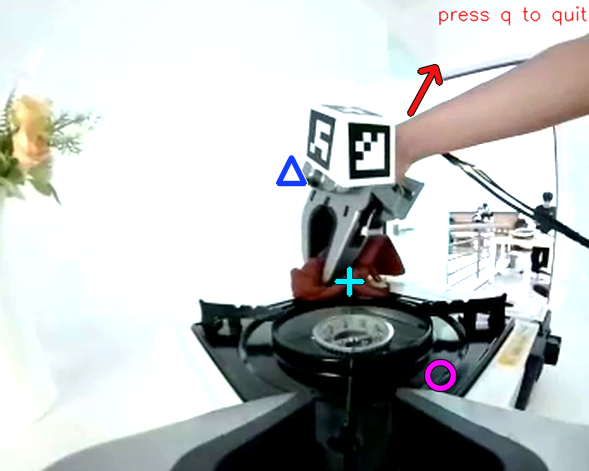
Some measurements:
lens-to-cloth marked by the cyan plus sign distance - 289 mm
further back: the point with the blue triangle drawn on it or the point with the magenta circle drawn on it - the point with the blue triangle drawn on it
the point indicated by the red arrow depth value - 1786 mm
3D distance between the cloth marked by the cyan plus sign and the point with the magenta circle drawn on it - 172 mm
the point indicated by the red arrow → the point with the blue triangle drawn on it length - 1746 mm
